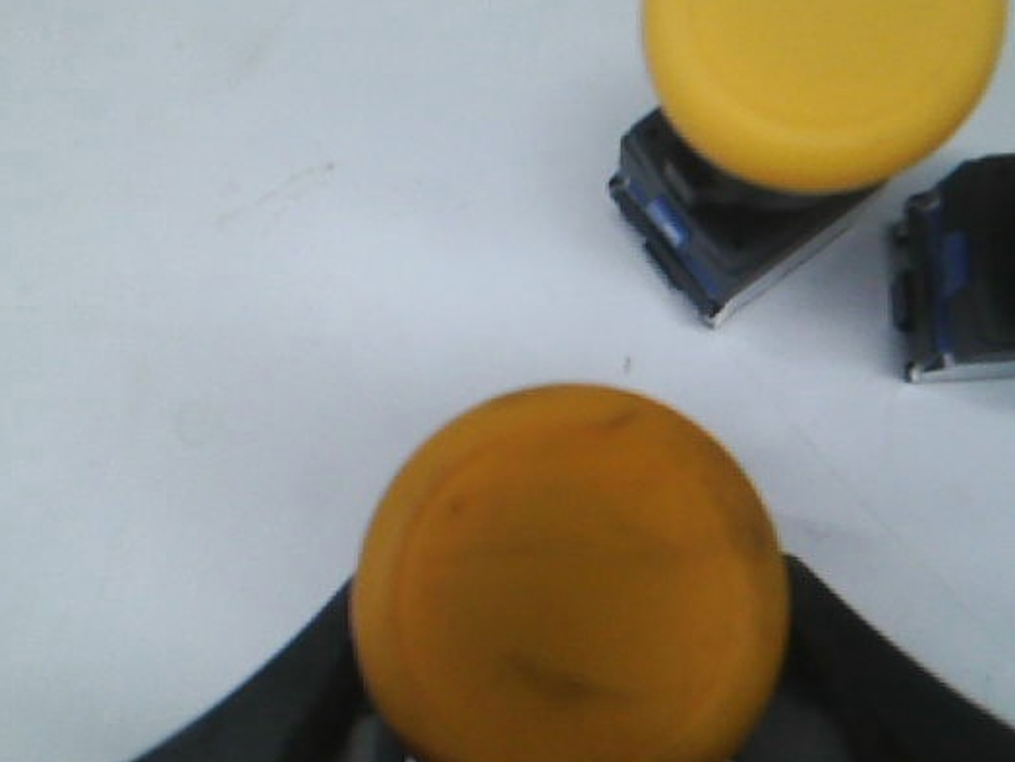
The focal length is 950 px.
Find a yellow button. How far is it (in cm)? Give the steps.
Position in the image: (811, 86)
Opposite edges: (656, 87), (985, 87)
Size in pixels = 985 − 656 = 329 px
Actual size ≈ 3.4 cm
Depth = focal length × actual size ÷ size in pixels = 950 × 3.4 ÷ 329 = 9.8 cm
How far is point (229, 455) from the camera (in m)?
0.176
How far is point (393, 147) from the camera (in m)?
0.181
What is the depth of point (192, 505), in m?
0.175
